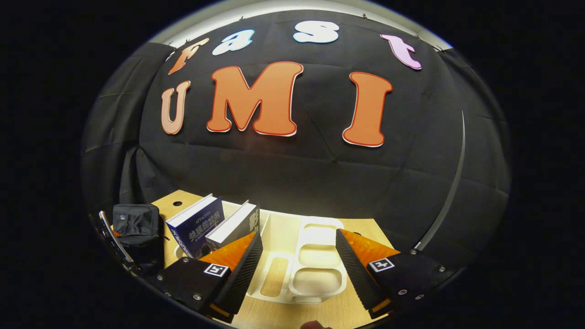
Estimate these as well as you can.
Question: what depth is the blue book at
(in meters) Round it. Number only.
Answer: 0.23

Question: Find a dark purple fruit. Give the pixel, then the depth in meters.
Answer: Can't see any dark purple fruit

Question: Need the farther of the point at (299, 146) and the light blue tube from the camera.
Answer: Light blue tube not visible

